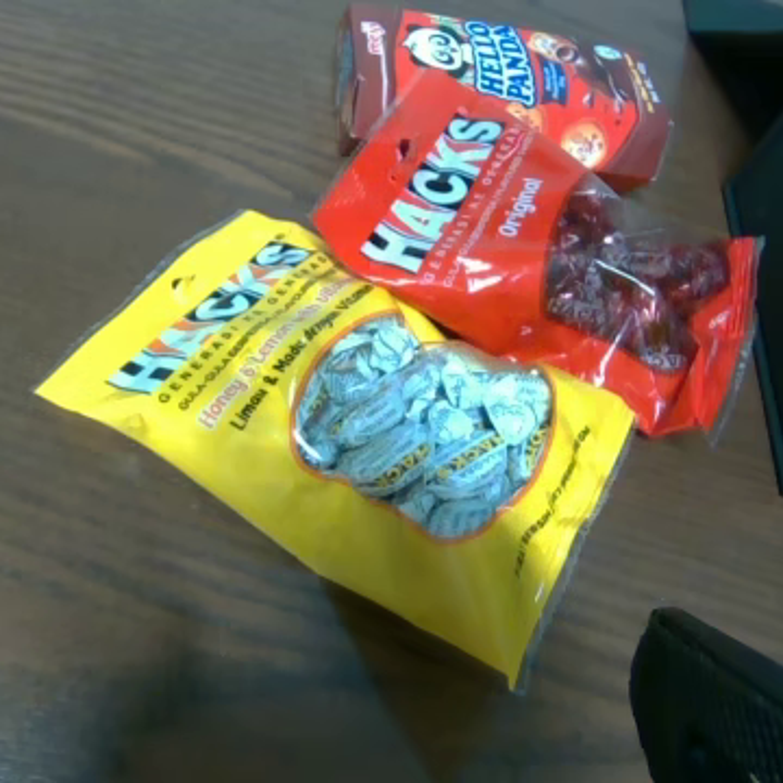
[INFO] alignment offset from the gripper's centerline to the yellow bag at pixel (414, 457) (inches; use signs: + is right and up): (+1.2, -1.0)
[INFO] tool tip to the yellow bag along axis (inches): 3.6
